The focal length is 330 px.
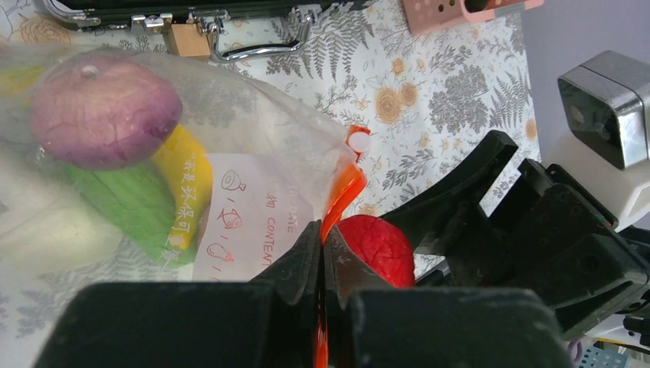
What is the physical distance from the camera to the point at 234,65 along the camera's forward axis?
0.309 metres

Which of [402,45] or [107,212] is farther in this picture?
[402,45]

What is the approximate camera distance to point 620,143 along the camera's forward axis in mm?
139

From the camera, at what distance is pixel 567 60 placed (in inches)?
22.82

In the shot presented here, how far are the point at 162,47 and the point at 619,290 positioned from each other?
0.332m

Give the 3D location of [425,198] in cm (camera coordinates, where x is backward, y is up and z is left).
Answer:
(-21.5, -0.7, -6.5)

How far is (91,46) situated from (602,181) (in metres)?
0.341

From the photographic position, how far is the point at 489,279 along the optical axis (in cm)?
19.9

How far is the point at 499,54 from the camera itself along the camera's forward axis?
55.3cm

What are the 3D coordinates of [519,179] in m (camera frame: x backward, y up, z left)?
(-0.209, 0.005, -0.123)

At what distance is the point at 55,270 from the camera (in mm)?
237

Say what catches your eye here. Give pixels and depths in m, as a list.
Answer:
- purple ball (103,111): 0.204 m
- yellow banana (184,195): 0.230 m

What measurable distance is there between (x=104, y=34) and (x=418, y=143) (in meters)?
0.361

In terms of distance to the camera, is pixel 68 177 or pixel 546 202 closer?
pixel 546 202

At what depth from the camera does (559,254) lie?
14.4cm

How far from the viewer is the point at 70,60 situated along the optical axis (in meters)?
0.230

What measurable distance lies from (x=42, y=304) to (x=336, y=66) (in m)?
0.339

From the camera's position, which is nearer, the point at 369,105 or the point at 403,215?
the point at 403,215
